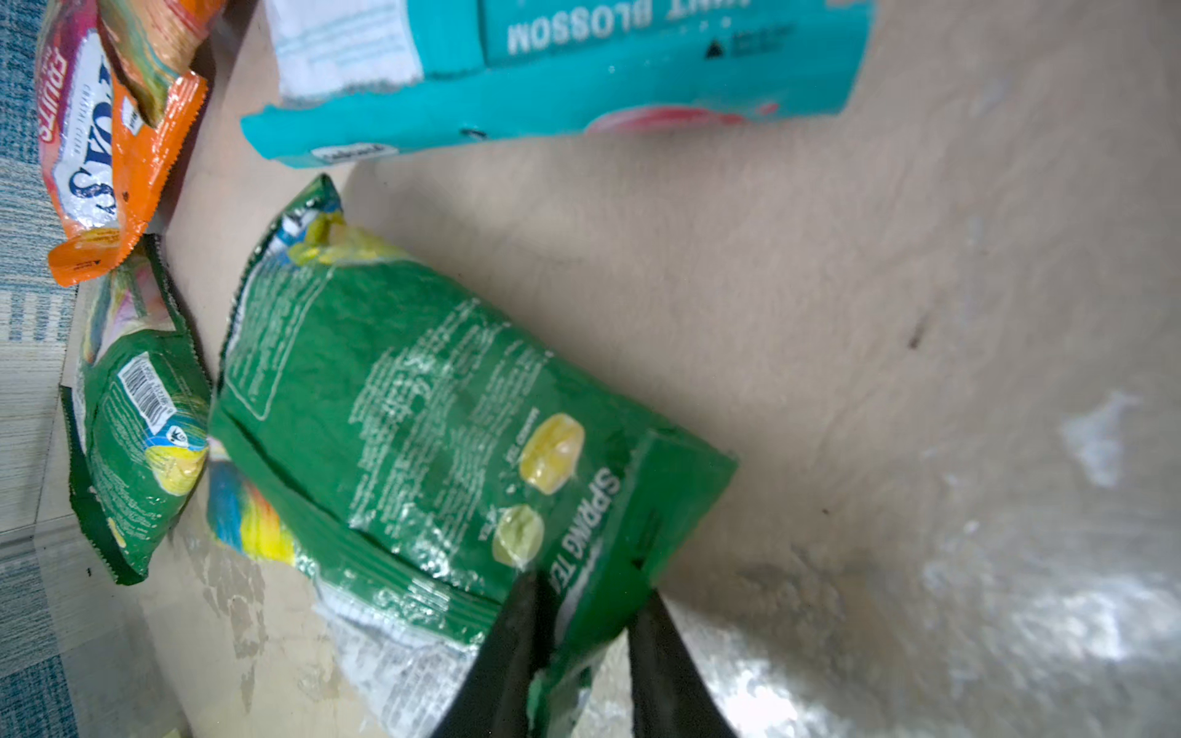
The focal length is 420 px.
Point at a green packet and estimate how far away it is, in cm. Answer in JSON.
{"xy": [137, 401], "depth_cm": 20.4}
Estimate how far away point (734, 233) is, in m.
0.084
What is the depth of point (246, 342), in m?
0.106
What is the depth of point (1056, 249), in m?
0.063
